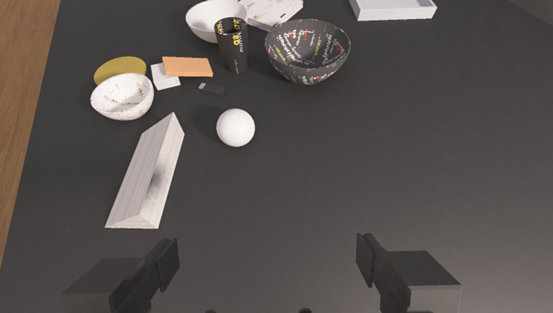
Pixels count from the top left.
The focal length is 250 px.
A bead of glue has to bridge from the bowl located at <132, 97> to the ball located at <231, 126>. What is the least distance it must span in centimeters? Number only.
12.8
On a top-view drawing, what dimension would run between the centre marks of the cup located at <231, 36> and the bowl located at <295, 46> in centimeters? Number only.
13.5
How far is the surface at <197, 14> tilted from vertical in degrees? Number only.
22
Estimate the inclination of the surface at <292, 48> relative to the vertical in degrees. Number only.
39
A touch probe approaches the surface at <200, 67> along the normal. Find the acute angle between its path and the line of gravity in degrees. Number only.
17
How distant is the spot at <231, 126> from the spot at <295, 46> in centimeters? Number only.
25.6
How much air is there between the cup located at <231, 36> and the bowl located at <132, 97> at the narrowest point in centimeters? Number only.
13.4
